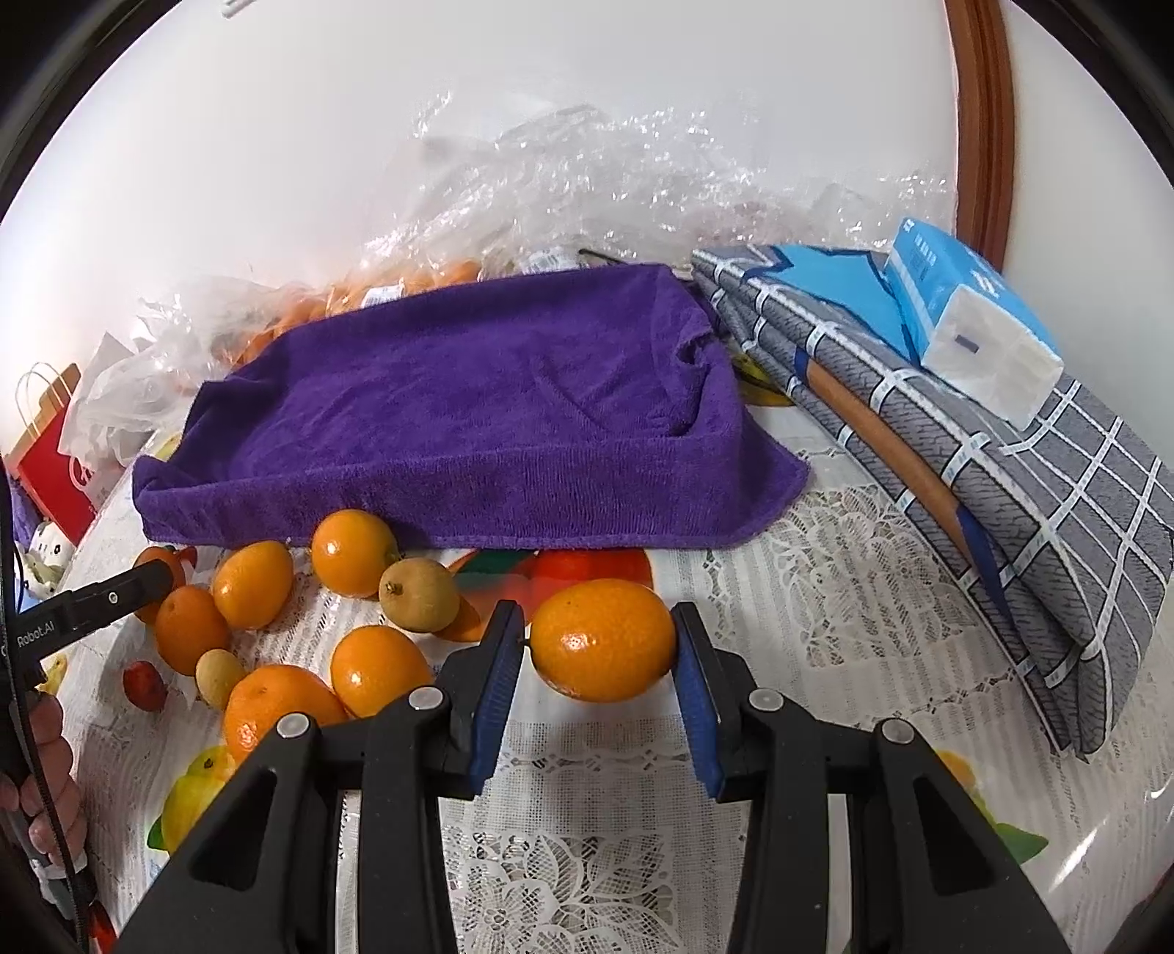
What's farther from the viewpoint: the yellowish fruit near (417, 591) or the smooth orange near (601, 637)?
The yellowish fruit.
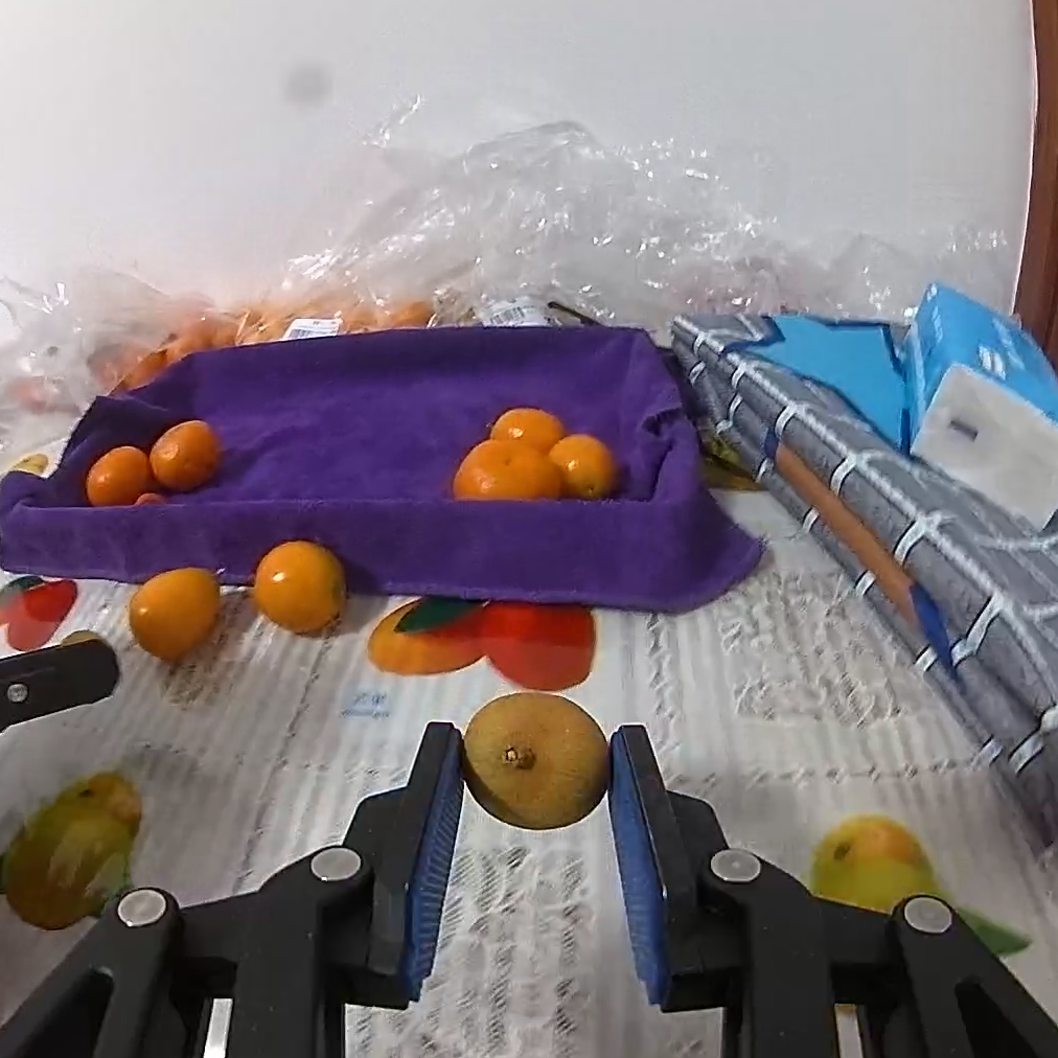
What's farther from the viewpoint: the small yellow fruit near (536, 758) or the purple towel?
The purple towel.
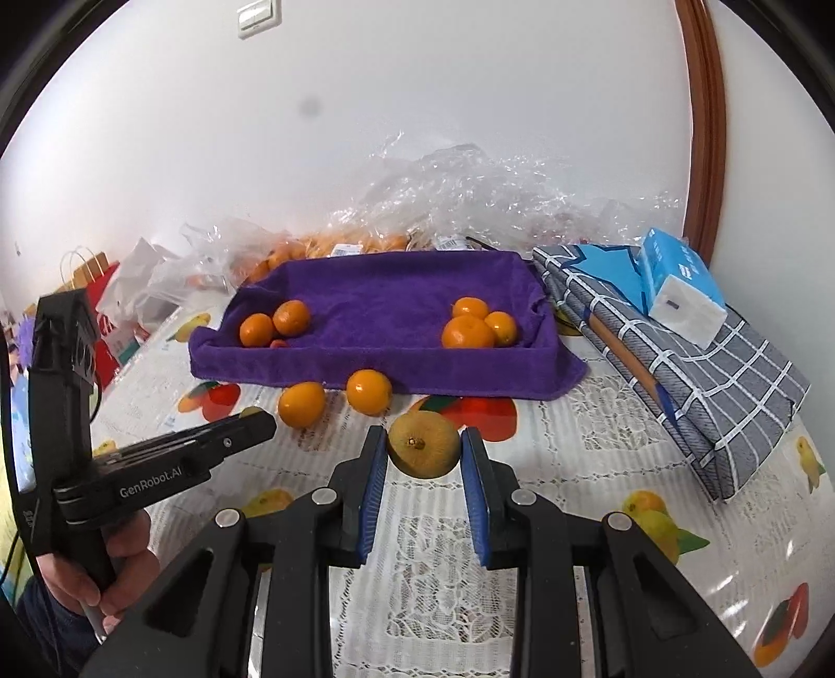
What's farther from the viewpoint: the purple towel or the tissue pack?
The purple towel.
